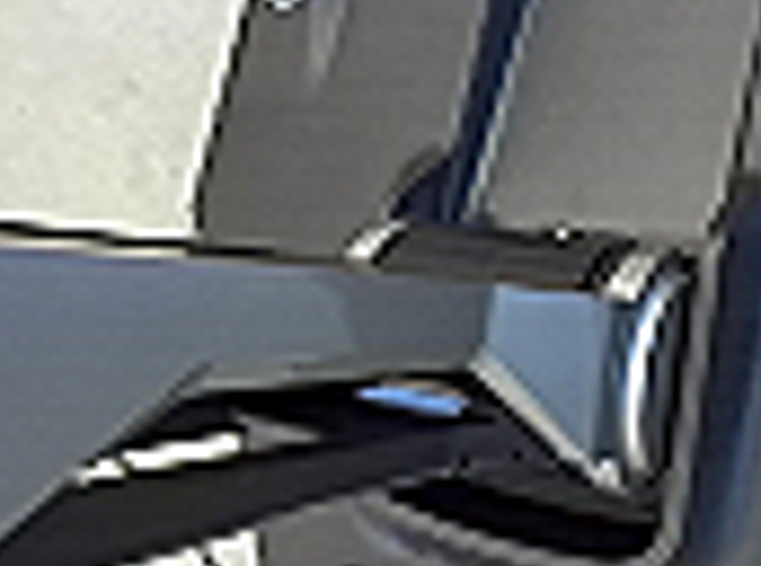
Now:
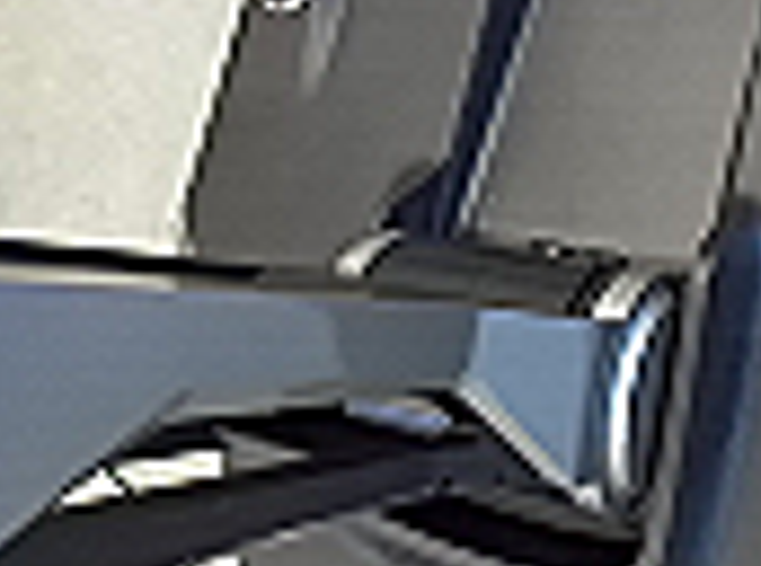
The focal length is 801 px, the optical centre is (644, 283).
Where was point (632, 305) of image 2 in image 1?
[641, 287]
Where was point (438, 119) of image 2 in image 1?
[446, 103]
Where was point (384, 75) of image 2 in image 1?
[389, 65]
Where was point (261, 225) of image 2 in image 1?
[269, 219]
